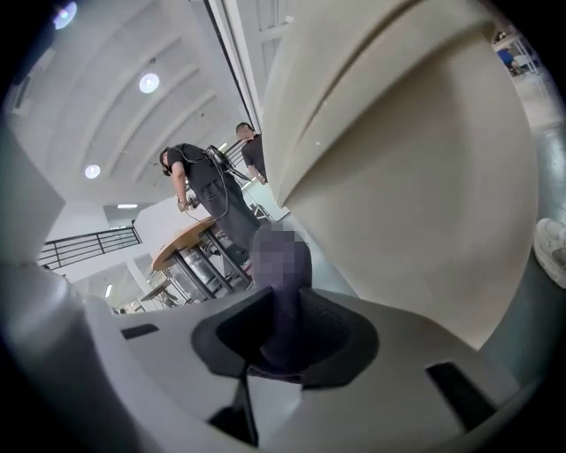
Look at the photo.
Check which of pixel <222, 251> and pixel <163, 180> is farther from the camera. Answer: Pixel <163, 180>.
Quick check: how far is pixel <222, 251> from pixel <236, 116>? In cm, please. Answer: 653 centimetres.
Order pixel <185, 146> and pixel <251, 189> by distance to the camera: which is closest? Answer: Pixel <185, 146>.
How much distance separates the camera from pixel <225, 275>? In cm, please. Answer: 191 centimetres.
